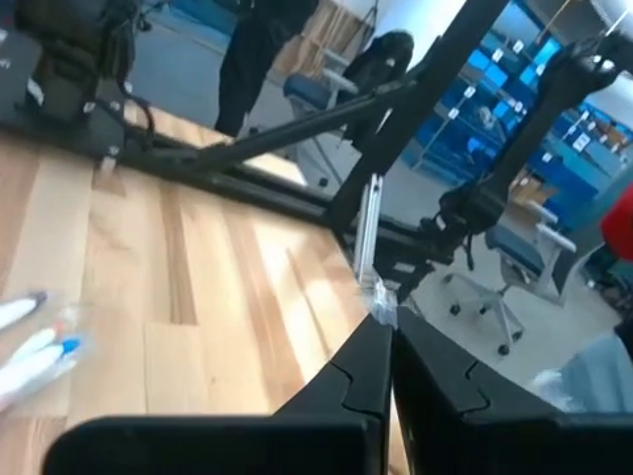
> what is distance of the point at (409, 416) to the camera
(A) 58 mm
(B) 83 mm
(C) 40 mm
B
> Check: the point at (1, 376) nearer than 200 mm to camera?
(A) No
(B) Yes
A
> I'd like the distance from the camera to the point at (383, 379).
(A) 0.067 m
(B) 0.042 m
A
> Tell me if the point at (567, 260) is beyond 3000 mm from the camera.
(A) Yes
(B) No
B
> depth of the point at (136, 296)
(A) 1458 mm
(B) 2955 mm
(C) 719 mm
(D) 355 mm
D
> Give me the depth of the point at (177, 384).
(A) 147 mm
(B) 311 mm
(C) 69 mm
B
